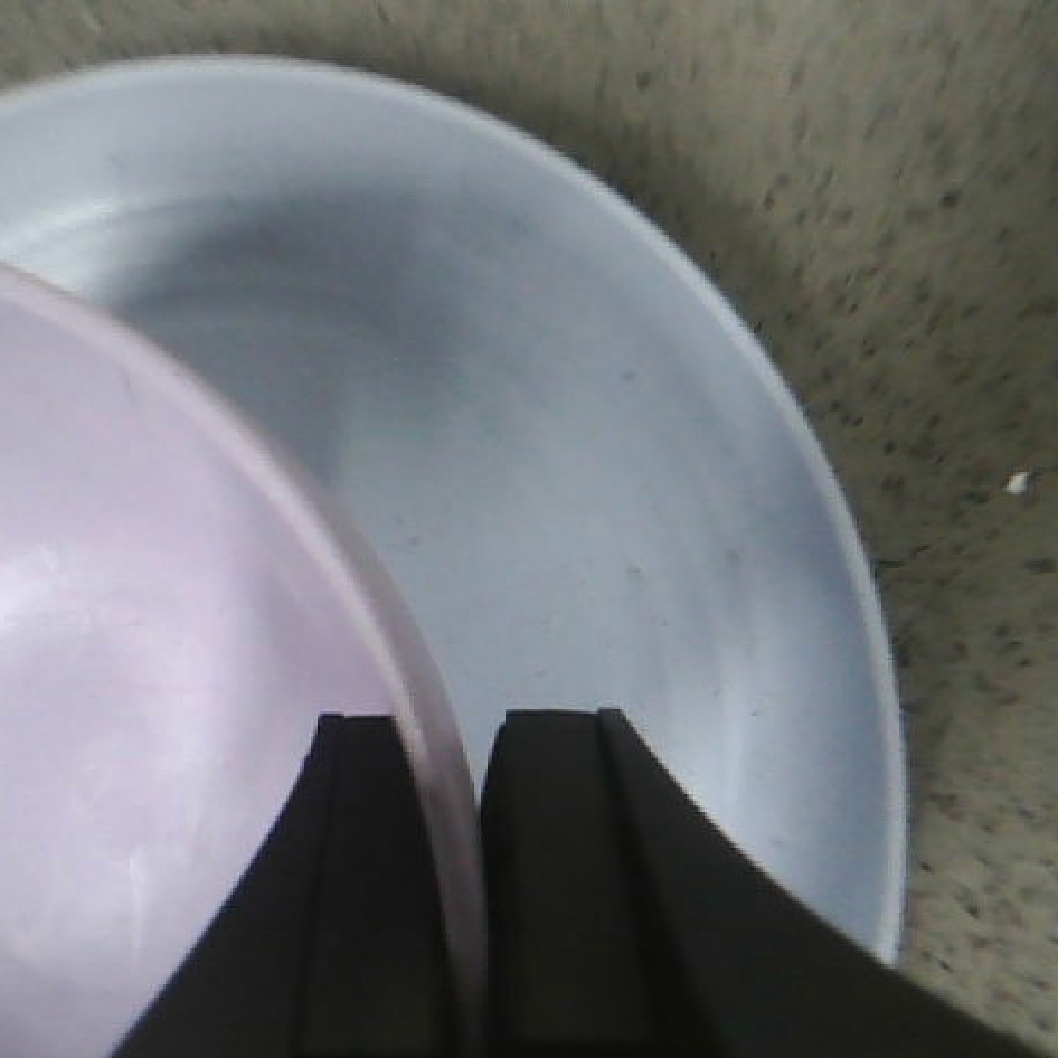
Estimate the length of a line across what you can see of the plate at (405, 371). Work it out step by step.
Physical size ≈ 17.1 cm
Edge pixels: (41, 83), (903, 764)
Apparent size = √((903 − 41)² + (764 − 83)²) = 1099 px
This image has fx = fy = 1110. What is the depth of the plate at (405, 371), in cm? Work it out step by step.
Distance from the camera = focal length × physical size / apparent size = 1110 × 17.1 / 1099 = 17.3 cm
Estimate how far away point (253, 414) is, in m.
0.191
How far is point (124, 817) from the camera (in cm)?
15.5
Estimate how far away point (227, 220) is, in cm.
19.0
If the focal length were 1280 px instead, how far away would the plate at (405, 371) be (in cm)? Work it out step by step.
Distance from the camera = focal length × physical size / apparent size = 1280 × 17.1 / 1099 = 19.9 cm
